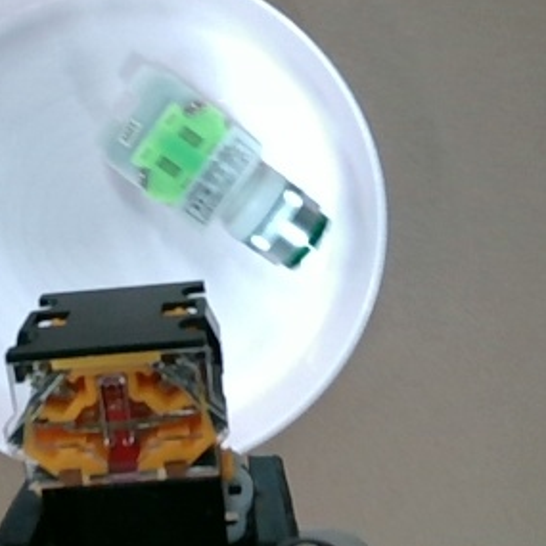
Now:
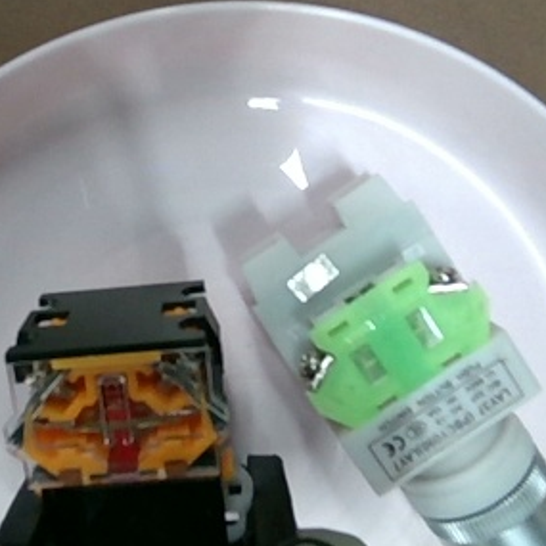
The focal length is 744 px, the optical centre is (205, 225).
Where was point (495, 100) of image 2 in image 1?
[249, 6]
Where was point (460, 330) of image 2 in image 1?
[227, 136]
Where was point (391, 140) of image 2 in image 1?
[198, 34]
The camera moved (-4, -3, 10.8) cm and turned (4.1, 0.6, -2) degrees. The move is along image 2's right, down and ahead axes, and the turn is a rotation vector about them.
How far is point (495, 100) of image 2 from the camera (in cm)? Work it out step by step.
In image 1: (249, 6)
Lens distortion: small
Corrected for the turn = (249, 6) rotated by (-4.1, -0.6, 2) degrees = (247, 64)
Parallax in x = 247 - 495 = -248 px
Pixels from centre = 247 - 205 = 42 px
Depth = (focal length × move right - pixels from centre × move ahead) / parallax = (744 × (-4) - 42 × 10.8) / (-248) = (-2976 - 453.6) / (-248) = -3429.6 / (-248) = 13.8 cm
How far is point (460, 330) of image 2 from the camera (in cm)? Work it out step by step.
In image 1: (227, 136)
Lens distortion: small
Corrected for the turn = (227, 136) rotated by (-4.1, -0.6, 2) degrees = (221, 190)
Parallax in x = 221 - 460 = -239 px
Pixels from centre = 221 - 205 = 16 px
Depth = (focal length × move right - pixels from centre × move ahead) / parallax = (744 × (-4) - 16 × 10.8) / (-239) = (-2976 - 172.8) / (-239) = -3148.8 / (-239) = 13.2 cm
